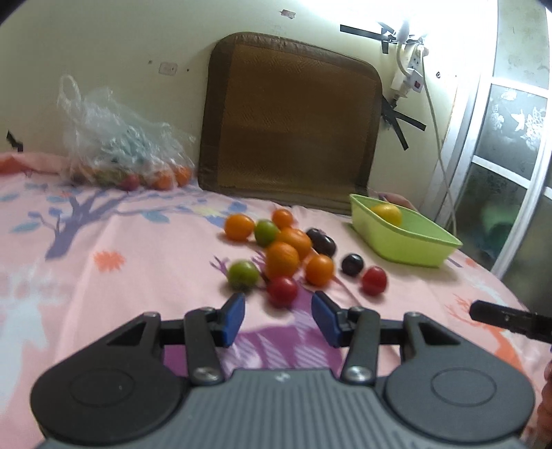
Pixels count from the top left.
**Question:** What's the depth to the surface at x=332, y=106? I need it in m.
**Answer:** 0.485 m from the camera.

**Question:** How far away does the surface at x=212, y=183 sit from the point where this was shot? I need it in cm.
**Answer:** Roughly 46.9 cm.

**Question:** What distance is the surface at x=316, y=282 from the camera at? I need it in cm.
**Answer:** It's roughly 24.4 cm from the lens.

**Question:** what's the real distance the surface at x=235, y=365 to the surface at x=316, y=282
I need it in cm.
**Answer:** 12.2 cm or so.

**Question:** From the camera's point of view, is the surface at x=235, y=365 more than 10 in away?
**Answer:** no

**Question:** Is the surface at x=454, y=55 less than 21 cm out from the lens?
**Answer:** no

